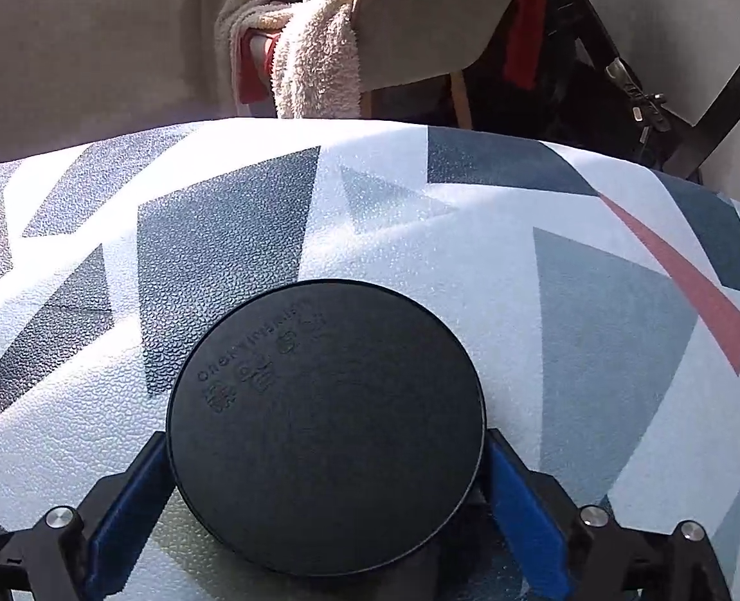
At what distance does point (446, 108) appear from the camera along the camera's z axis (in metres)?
0.80

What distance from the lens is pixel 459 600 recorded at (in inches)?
3.57

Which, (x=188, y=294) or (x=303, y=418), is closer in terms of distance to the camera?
(x=303, y=418)

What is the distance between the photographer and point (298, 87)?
464mm

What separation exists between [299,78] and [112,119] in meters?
0.64

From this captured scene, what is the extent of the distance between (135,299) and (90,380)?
42 mm

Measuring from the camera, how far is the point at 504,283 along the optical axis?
0.16 metres

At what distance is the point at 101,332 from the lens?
143 millimetres

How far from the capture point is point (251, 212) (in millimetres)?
186

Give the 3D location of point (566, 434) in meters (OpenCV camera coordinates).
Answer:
(0.071, 0.045, 0.122)

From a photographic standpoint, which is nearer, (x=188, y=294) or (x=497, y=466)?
(x=497, y=466)

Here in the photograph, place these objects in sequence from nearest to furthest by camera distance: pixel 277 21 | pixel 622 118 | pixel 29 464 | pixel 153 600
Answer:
pixel 153 600 < pixel 29 464 < pixel 277 21 < pixel 622 118

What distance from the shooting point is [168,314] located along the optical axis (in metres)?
0.15

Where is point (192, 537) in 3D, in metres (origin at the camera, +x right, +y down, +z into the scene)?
(-0.054, 0.074, 0.098)

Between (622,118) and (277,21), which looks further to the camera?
(622,118)

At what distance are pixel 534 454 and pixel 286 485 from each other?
3.24 inches

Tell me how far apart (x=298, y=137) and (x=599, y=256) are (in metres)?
0.18

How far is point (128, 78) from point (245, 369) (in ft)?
3.20

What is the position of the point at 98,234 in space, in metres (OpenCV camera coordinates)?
(-0.148, -0.039, 0.180)

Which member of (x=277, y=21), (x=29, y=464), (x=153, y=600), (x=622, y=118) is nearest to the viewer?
(x=153, y=600)

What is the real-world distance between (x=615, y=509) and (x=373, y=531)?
9.0 cm

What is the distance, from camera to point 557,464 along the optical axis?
116 mm

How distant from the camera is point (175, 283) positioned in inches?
6.27
